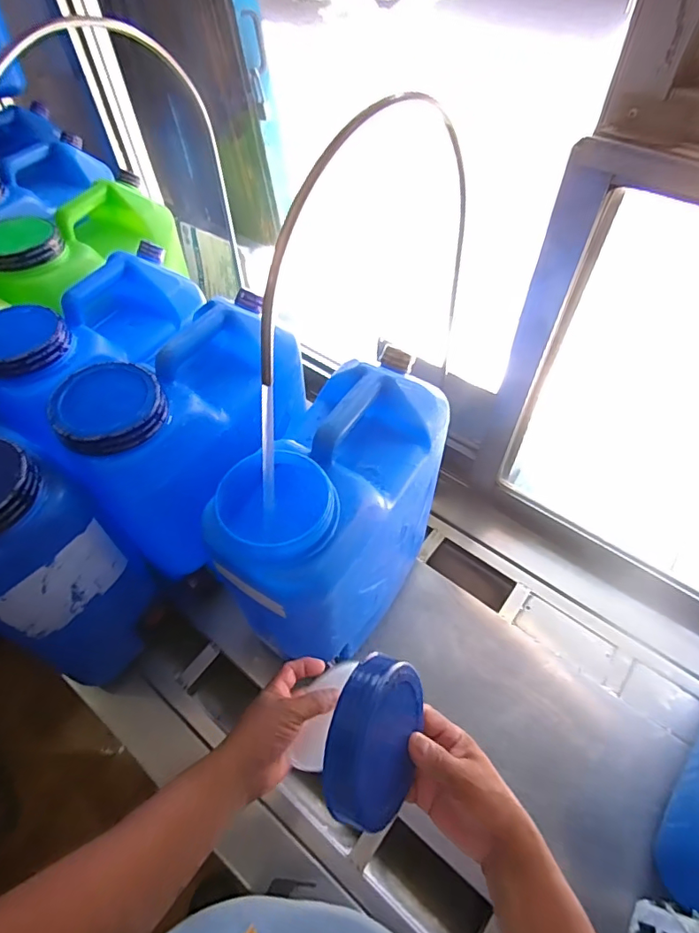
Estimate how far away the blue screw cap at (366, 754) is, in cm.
37.8
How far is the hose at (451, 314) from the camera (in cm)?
45.1
